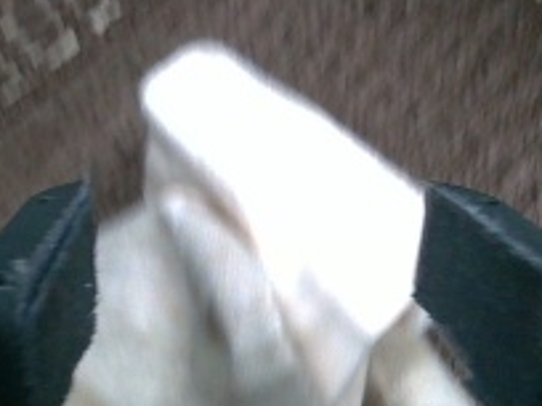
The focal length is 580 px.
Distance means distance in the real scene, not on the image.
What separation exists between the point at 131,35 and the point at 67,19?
0.027 metres

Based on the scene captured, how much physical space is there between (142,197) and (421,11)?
0.128 metres

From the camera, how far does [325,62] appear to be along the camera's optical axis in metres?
0.223

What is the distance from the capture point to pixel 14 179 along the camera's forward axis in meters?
0.217

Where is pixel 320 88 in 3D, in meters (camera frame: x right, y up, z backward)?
(0.018, 0.043, -0.220)

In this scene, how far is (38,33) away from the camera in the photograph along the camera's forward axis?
21.3 cm

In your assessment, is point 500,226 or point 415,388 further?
point 415,388

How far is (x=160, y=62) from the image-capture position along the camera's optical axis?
228 mm

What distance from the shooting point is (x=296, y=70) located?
223 mm

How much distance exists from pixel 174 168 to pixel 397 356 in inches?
3.83

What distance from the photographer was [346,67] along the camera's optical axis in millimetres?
222

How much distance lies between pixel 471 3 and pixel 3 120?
0.621ft

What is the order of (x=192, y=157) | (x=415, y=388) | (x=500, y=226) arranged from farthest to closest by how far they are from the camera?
(x=192, y=157) > (x=415, y=388) > (x=500, y=226)

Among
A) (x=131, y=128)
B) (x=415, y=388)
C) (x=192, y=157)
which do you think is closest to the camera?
(x=415, y=388)

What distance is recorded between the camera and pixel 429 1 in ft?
0.747

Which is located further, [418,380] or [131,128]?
[131,128]

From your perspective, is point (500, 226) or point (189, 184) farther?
point (189, 184)

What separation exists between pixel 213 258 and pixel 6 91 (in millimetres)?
112

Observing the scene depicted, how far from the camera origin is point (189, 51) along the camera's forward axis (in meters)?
0.229

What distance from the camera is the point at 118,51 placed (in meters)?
0.232

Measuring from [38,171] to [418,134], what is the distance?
5.64 inches

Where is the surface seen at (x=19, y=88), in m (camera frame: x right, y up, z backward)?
(-0.103, 0.047, -0.225)

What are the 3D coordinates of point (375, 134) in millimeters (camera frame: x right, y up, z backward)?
(37, 25, -211)
